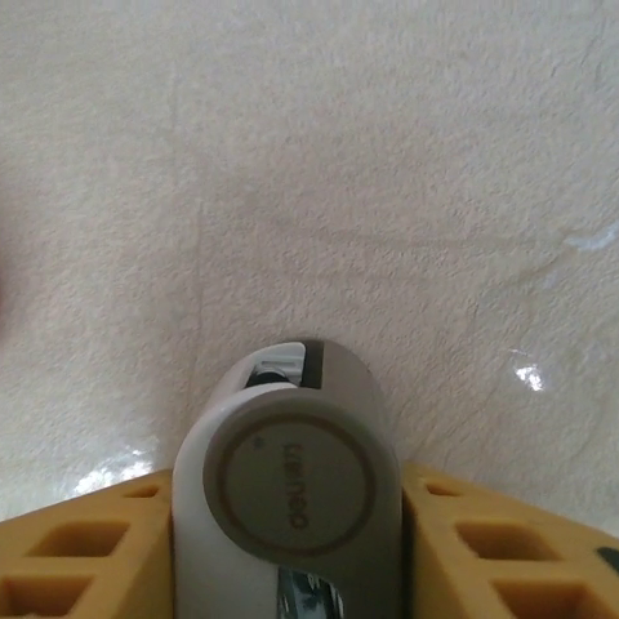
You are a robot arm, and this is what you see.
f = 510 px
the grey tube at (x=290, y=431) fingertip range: 0.03 metres
